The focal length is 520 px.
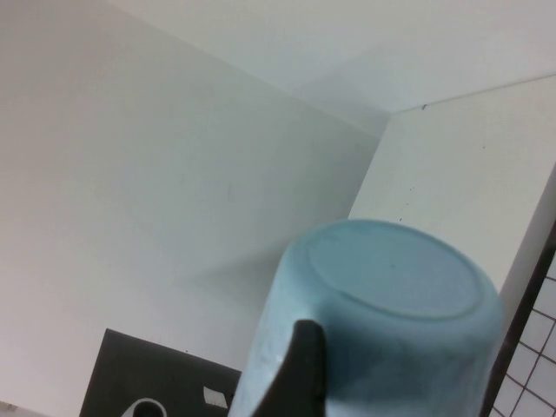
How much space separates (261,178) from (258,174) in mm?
12

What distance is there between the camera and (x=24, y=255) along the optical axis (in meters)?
1.092

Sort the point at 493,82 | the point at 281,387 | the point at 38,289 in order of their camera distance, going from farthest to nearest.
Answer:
1. the point at 38,289
2. the point at 493,82
3. the point at 281,387

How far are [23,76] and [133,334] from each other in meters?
0.588

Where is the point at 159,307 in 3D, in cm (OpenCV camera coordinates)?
(-25.0, 20.8, 118.5)

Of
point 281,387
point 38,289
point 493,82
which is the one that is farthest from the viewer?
point 38,289

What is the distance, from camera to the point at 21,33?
1.054 meters

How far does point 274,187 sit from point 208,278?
264 millimetres

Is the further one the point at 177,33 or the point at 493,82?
the point at 177,33

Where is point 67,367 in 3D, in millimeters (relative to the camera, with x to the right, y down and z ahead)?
(-436, 327, 1137)

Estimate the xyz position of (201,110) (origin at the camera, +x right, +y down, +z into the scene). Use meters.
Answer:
(-0.153, -0.233, 1.174)

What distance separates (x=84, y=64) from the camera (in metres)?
1.094

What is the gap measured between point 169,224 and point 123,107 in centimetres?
27.1

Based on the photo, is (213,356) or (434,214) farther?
(213,356)

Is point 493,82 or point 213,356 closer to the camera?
point 493,82

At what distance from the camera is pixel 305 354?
101mm

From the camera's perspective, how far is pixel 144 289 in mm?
1172

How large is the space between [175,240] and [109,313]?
0.691 feet

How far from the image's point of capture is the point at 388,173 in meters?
1.068

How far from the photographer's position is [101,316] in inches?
45.22

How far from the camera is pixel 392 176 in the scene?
1.046 meters

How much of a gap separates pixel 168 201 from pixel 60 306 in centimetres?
31.6

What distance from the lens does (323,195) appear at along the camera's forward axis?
1278 millimetres
